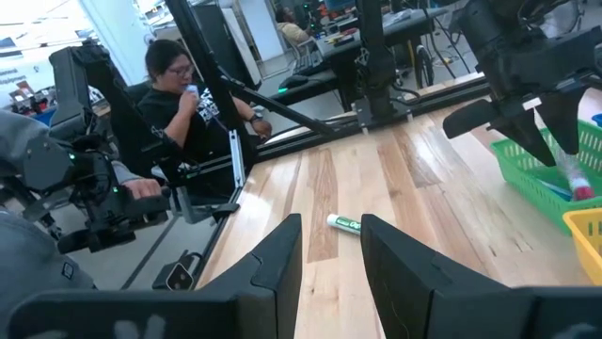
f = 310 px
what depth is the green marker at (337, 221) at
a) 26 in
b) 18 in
b
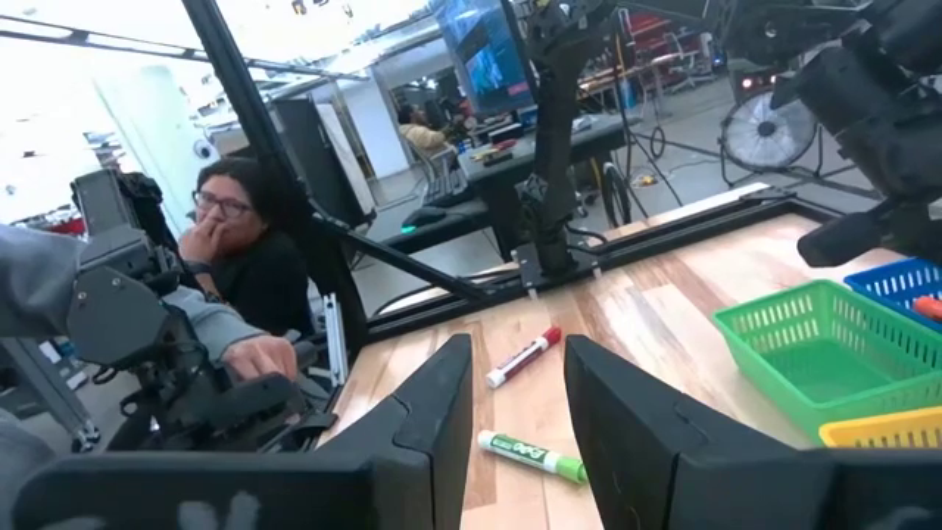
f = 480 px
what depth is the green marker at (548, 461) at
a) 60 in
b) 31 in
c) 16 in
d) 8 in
c
